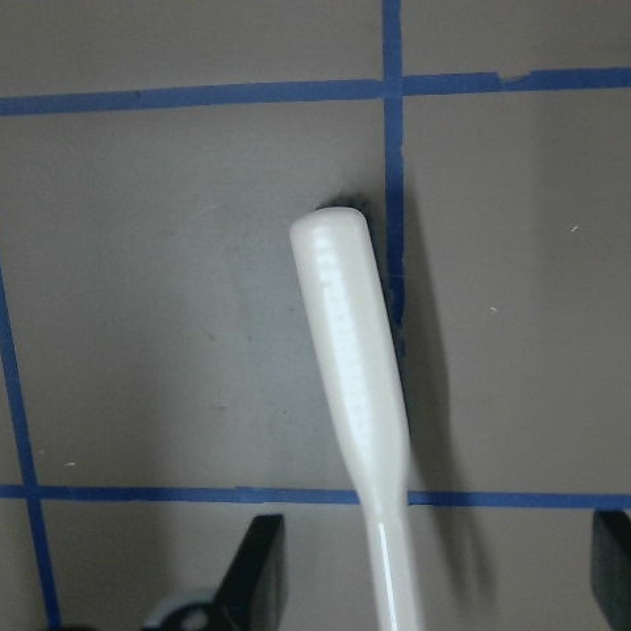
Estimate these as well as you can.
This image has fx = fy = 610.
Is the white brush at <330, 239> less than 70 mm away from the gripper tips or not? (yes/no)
no
